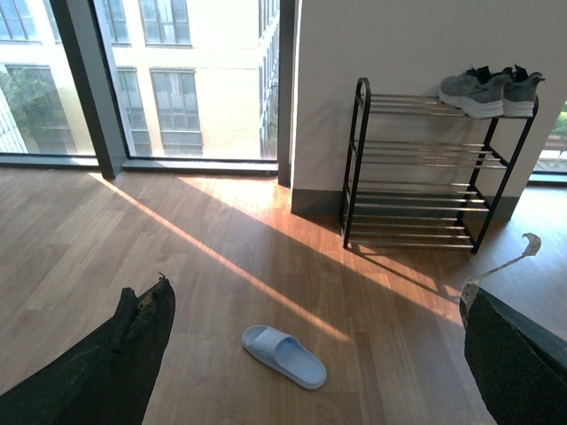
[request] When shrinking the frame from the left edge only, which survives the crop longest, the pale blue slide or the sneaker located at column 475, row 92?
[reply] the sneaker
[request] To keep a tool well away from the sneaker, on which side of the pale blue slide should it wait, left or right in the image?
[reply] left
